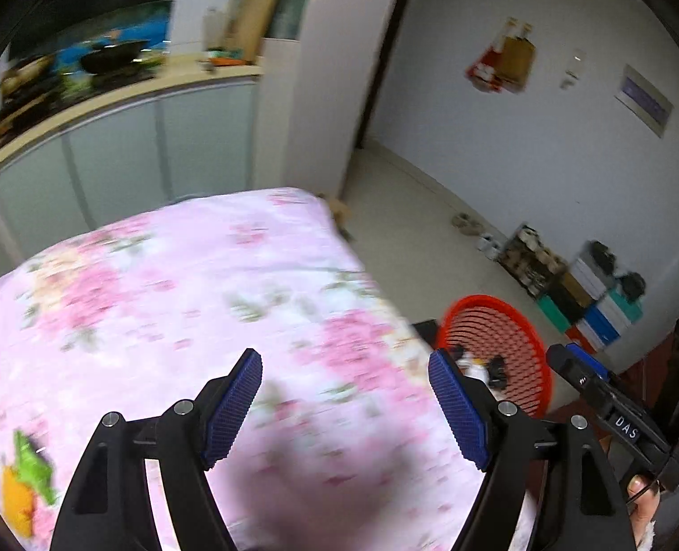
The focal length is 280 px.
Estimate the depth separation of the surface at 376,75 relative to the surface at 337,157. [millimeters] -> 729
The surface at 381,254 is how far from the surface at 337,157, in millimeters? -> 555
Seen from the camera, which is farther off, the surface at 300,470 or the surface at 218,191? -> surface at 218,191
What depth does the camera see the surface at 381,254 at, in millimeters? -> 1393
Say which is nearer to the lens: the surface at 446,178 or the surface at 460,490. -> surface at 460,490
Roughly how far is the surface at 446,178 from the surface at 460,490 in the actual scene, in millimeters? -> 2102
